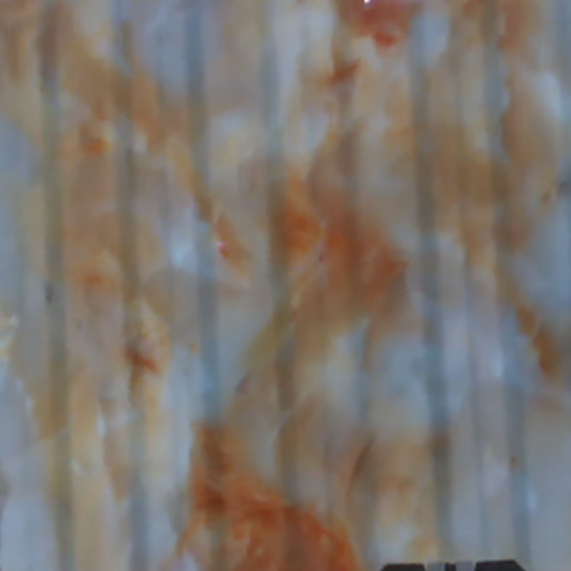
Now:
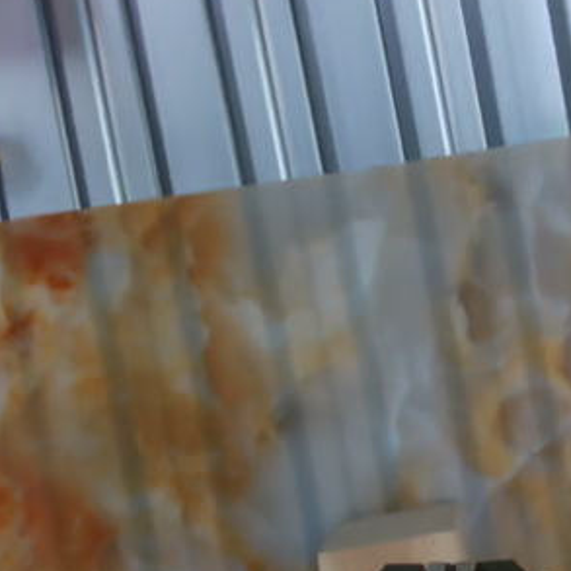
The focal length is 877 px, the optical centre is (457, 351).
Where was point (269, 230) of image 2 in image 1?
out of view
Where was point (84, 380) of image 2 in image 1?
[394, 127]
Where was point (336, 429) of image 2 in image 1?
out of view
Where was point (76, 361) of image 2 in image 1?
[389, 109]
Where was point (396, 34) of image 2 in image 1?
out of view
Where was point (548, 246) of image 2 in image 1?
out of view
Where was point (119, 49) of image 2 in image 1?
out of view
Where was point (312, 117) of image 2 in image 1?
out of view
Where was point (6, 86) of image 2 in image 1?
out of view
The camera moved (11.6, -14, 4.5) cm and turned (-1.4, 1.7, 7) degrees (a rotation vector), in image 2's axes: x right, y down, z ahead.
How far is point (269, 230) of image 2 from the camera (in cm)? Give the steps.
Match in image 1: out of view, so can't triangulate
Depth by eye ≈ 42.3 cm
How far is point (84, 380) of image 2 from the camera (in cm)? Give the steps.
Match in image 1: (394, 127)
Lens distortion: small
With the camera's turn undone = (394, 127) rotated by (1.4, -1.7, -7) degrees = (339, 114)
Parallax in y = 114 - 380 = -266 px
Pixels from centre = 114 - 351 = -237 px
Depth = (focal length × move down - pixels from centre × move ahead) / parallax = (877 × (-14) - (-237) × 4.5) / (-266) = (-12278 - (-1066.5)) / (-266) = -11211.5 / (-266) = 42.1 cm
